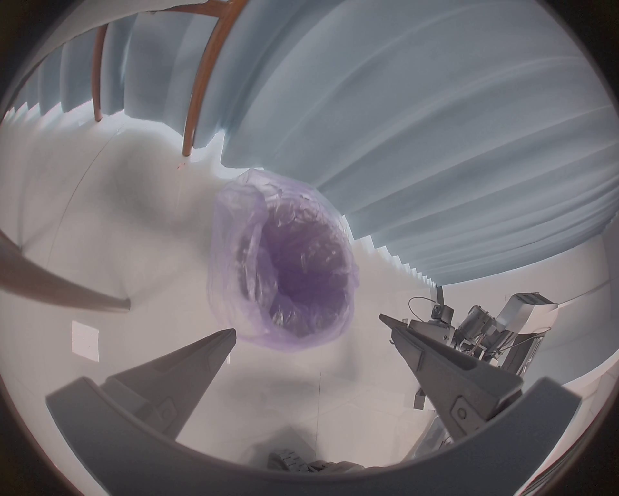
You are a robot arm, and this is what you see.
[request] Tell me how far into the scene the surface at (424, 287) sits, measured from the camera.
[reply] Depth: 60.4 in.
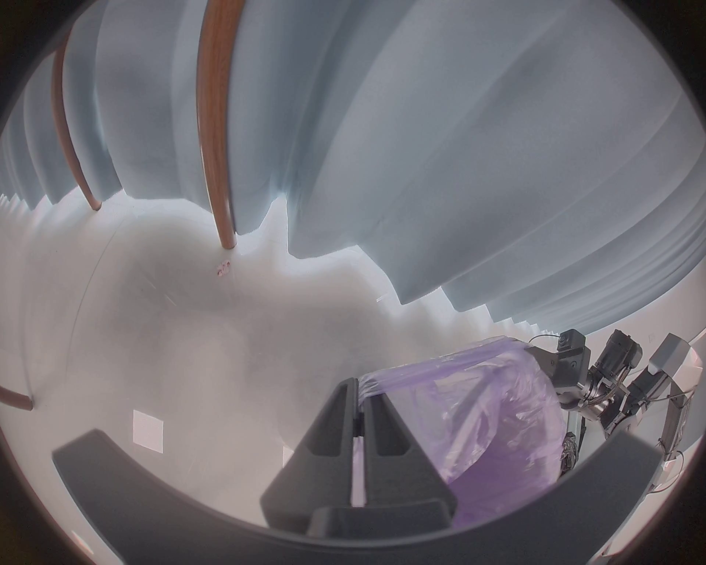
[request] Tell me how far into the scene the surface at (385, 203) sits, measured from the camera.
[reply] Depth: 10.9 in.
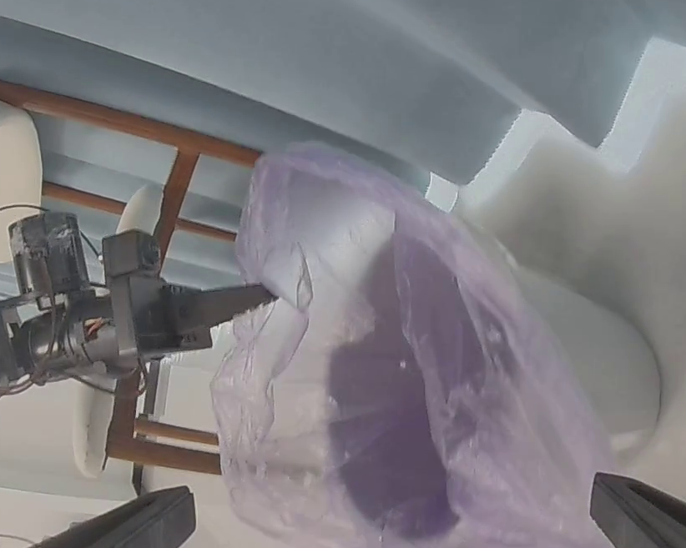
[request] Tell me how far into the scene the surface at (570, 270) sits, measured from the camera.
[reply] Depth: 17.6 in.
